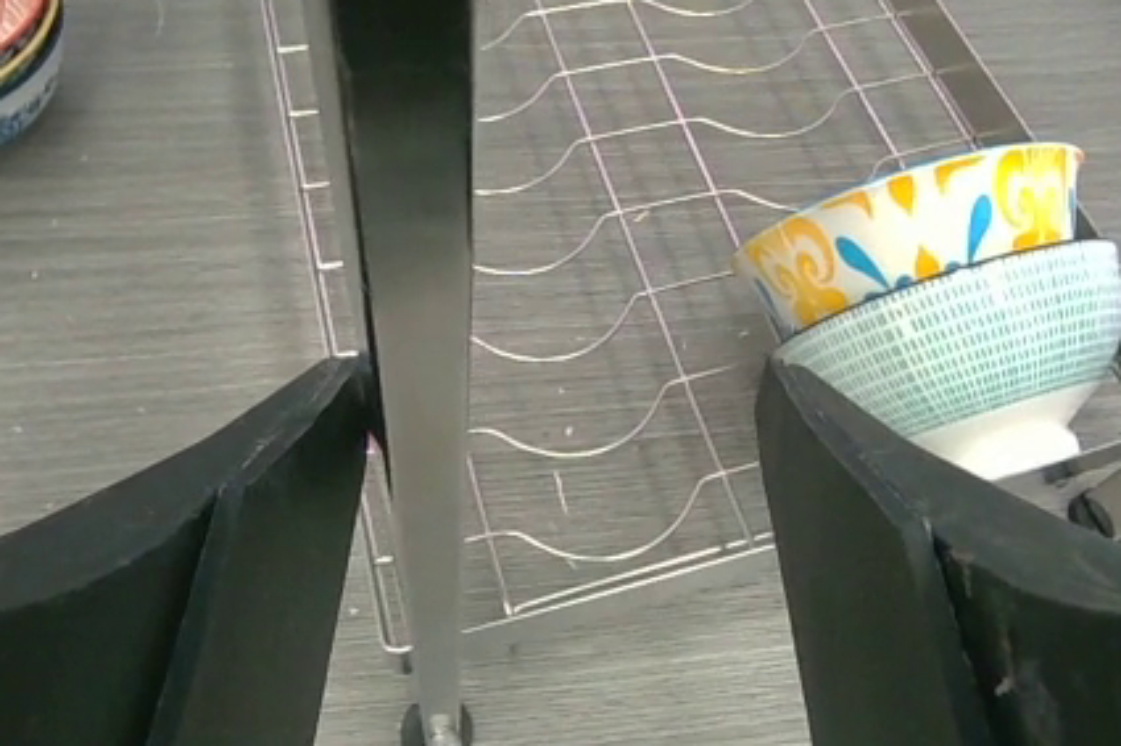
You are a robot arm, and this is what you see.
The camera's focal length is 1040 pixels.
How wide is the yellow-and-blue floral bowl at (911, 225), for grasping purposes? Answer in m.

0.031 metres.

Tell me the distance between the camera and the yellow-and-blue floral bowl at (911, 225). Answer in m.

0.305 metres.

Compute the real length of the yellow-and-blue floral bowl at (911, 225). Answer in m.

0.106 metres.

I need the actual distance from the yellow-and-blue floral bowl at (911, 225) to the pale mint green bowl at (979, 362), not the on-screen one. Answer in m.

0.044 metres.

